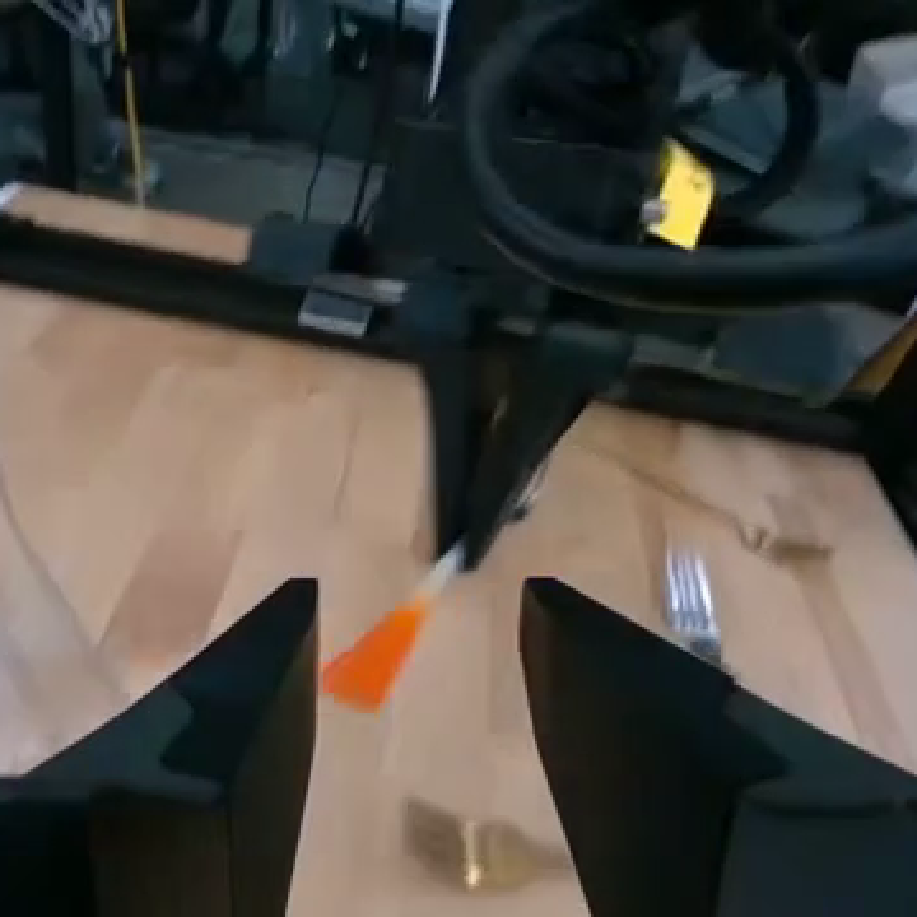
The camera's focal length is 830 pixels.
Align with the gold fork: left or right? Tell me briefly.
Right, no doubt.
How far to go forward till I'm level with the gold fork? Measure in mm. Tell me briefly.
That'd be 162 mm.
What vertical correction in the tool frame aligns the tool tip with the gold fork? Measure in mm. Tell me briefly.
205 mm down in the wrist view.
